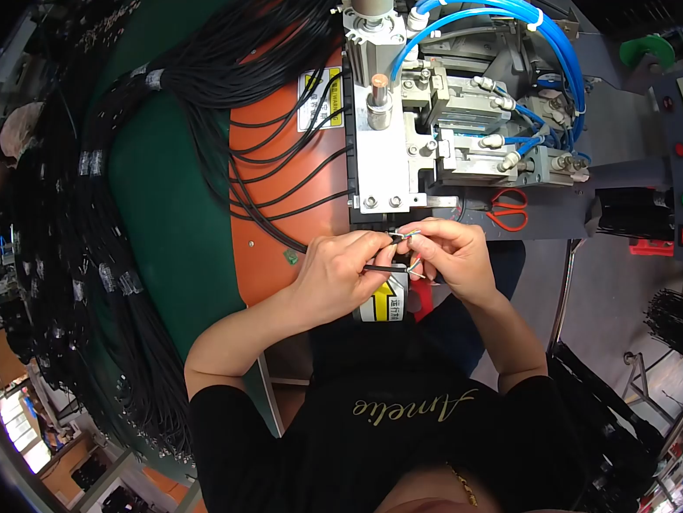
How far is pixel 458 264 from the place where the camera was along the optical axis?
0.243m

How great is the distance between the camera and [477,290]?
0.244 metres

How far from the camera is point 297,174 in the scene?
29.3 centimetres

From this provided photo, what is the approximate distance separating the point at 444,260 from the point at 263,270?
208mm

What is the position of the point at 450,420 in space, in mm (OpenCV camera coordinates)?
(108, 167, 219)

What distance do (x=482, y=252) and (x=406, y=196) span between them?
0.101 meters

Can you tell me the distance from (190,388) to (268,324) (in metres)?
0.151

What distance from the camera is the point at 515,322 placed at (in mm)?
271

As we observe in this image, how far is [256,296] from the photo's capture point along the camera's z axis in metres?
0.329

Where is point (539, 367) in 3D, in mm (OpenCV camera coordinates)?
(284, 163, 286)

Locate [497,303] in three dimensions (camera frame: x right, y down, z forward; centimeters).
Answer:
(16.7, 5.1, 25.1)

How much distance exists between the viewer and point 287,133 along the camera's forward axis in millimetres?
286

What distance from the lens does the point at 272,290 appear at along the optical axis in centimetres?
32.4

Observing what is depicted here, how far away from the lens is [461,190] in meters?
0.392

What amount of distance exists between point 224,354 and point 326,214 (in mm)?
197

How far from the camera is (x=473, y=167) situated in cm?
23.5

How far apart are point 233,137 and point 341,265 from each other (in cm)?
22.1

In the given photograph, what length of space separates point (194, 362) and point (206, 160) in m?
0.257
